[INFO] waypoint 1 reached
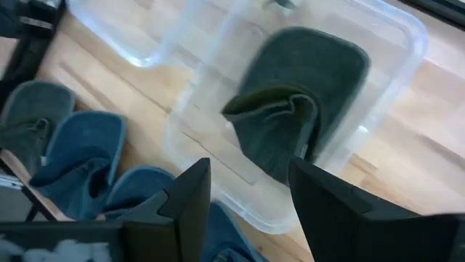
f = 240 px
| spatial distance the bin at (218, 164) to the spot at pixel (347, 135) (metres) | 0.218 |
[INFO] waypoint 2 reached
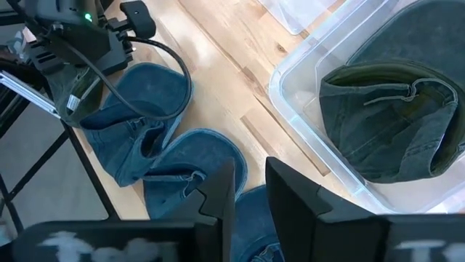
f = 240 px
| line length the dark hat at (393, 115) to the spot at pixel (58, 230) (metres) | 0.357 |
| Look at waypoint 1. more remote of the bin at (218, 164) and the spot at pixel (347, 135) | bin at (218, 164) |
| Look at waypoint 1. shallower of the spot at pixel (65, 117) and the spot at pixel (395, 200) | spot at pixel (395, 200) |
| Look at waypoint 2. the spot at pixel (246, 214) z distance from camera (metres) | 0.366 |
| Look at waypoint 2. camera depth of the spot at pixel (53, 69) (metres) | 0.347 |
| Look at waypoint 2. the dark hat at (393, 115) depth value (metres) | 0.302 |
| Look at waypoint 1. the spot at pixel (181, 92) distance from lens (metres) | 0.447 |
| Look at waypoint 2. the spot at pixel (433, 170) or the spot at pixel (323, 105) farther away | spot at pixel (323, 105) |
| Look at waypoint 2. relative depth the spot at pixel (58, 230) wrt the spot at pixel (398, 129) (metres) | -0.263 |
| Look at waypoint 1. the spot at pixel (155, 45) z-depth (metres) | 0.463 |
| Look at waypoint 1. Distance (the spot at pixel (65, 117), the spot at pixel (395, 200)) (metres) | 0.656 |
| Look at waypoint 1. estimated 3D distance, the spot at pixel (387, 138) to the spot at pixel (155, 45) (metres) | 0.434 |
